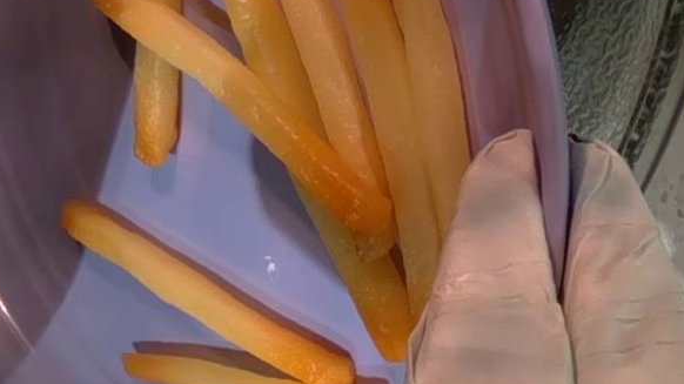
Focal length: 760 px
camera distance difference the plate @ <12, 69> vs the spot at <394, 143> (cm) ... 7.0
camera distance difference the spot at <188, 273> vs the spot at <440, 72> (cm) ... 5.9
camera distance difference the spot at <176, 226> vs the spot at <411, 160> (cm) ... 6.6
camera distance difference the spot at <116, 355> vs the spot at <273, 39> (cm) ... 5.5
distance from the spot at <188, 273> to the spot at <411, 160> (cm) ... 7.9
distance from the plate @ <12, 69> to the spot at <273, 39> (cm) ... 9.2
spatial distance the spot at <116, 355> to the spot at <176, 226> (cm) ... 4.0
